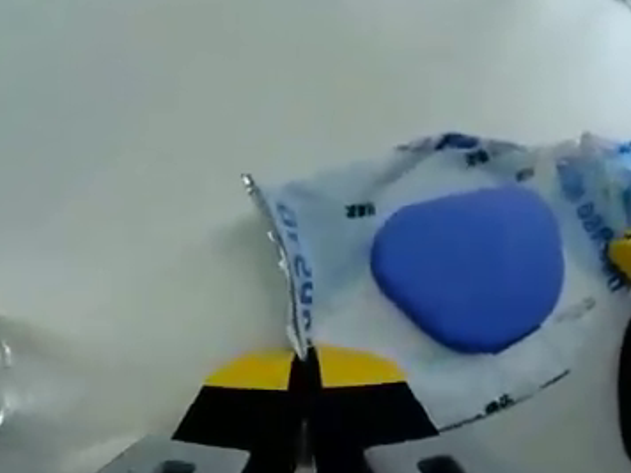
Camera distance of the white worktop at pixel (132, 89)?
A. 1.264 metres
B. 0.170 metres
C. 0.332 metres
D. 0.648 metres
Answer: B
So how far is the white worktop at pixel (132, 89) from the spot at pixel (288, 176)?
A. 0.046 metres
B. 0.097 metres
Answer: B
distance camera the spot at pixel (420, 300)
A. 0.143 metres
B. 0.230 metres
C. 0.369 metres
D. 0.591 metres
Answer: A
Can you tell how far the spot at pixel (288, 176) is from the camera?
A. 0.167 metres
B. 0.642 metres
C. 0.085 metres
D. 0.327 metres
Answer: A
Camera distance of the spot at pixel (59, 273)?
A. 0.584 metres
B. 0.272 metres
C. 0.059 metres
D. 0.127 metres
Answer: D
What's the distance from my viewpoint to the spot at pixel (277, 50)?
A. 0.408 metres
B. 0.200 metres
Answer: B
